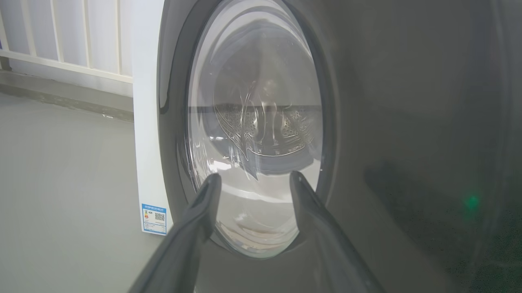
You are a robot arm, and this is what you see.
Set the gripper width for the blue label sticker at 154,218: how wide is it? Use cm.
7.1 cm
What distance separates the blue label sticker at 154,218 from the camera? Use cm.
54.6 cm
